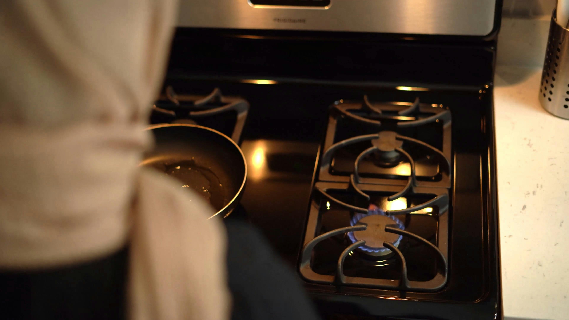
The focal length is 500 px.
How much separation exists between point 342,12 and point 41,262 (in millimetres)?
660

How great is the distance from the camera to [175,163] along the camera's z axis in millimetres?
711

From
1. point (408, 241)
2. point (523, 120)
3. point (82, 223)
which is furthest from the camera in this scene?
point (523, 120)

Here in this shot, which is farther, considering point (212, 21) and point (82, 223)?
point (212, 21)

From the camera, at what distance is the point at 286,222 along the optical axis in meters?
0.61

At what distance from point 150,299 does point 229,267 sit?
0.08m

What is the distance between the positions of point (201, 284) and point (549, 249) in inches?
17.9

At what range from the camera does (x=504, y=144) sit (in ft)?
2.31

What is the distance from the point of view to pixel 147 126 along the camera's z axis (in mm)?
737

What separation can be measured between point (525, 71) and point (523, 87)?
51 mm

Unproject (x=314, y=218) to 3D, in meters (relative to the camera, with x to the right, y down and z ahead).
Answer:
(0.04, 0.07, 0.61)

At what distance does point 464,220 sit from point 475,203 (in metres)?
0.03

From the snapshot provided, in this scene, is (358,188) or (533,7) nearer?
(358,188)

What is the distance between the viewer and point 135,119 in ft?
0.68

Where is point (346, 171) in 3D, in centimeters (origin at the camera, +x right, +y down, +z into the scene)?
(8, 2, 69)

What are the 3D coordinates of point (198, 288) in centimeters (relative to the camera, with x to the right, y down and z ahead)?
(-4, 6, 23)

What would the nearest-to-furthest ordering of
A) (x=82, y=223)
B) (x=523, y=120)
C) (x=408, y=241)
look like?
(x=82, y=223), (x=408, y=241), (x=523, y=120)

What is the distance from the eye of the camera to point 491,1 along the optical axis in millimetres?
723

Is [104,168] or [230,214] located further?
[230,214]

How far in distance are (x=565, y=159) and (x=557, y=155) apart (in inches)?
0.5

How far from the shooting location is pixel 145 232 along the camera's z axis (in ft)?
0.73

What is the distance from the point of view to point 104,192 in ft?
0.68

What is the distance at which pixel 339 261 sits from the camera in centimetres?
53
